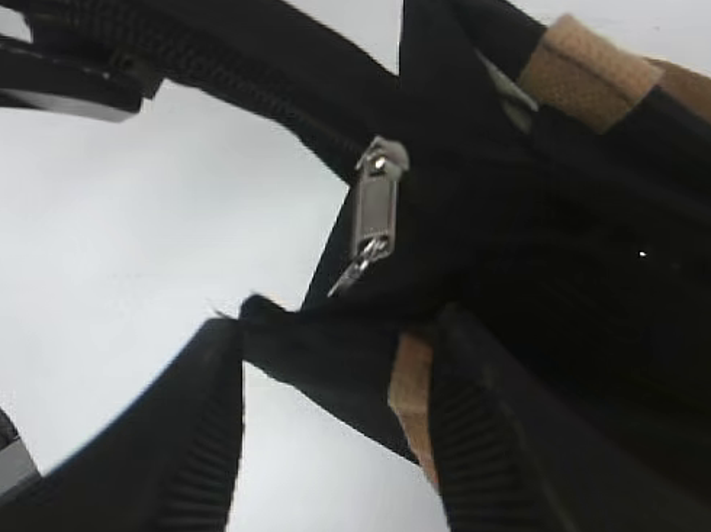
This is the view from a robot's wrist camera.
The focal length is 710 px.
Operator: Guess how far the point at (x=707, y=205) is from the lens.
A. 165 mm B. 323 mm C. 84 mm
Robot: A. 165 mm
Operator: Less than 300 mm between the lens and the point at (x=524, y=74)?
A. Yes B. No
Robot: A. Yes
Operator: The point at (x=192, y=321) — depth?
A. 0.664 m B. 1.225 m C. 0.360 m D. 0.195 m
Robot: C. 0.360 m
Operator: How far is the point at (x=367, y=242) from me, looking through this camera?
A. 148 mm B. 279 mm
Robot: A. 148 mm
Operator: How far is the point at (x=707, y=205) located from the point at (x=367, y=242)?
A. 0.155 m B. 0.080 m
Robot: B. 0.080 m
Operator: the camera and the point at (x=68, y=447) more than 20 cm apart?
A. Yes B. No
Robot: A. Yes
